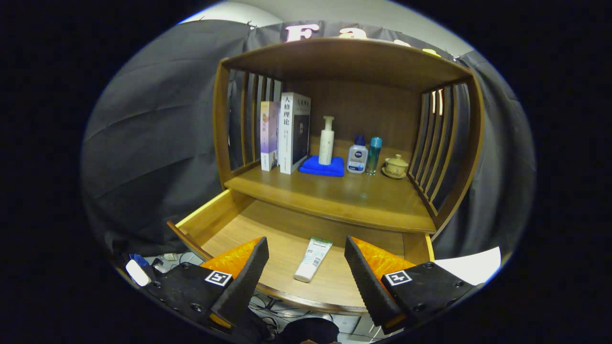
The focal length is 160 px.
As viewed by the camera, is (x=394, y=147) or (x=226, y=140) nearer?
(x=226, y=140)

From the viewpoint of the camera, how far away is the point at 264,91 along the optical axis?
1.414 ft

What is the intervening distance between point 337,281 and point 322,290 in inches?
1.50

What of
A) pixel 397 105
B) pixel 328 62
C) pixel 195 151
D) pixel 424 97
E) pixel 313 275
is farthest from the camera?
pixel 195 151

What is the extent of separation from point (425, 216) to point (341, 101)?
1.647 feet

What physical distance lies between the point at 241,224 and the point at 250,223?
0.093 ft

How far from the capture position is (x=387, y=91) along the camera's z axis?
42.4cm

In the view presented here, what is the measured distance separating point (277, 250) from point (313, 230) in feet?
0.380

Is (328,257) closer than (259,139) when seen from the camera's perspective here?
Yes

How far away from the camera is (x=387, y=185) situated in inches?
16.45

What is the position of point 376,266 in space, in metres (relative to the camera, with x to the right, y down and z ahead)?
(0.046, 0.070, 0.085)

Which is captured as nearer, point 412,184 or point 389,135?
point 412,184

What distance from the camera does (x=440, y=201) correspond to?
0.829ft

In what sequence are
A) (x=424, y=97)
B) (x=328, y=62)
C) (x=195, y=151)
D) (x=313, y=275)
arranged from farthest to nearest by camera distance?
(x=195, y=151)
(x=424, y=97)
(x=328, y=62)
(x=313, y=275)

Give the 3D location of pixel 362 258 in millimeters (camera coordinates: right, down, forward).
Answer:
(39, 68, 96)

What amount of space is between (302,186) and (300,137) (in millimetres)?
188

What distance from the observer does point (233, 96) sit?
2.538 feet

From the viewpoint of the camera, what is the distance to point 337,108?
0.517 metres

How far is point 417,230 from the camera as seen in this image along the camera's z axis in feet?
0.783

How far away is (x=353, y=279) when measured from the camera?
0.803 feet

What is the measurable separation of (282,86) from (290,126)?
0.289 meters

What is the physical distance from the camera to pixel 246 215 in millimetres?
432

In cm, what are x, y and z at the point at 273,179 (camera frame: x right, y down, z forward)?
(-9.9, 0.4, 42.5)
